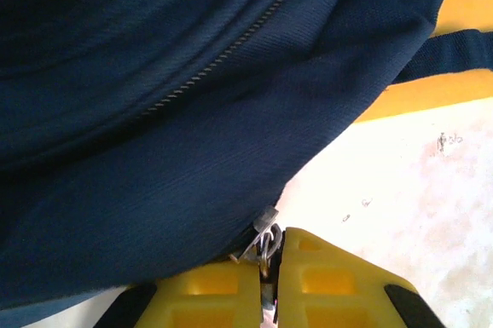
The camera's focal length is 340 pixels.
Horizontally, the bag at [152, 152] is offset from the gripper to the left.
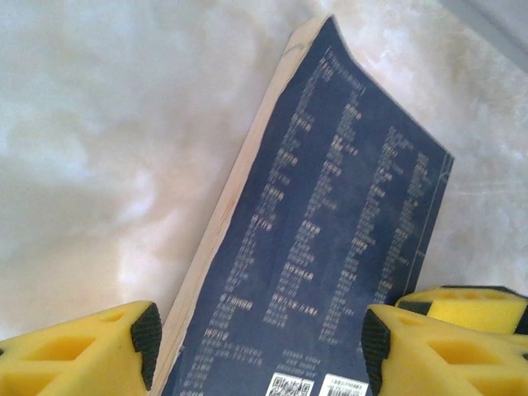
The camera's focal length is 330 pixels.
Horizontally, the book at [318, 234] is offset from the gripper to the right.
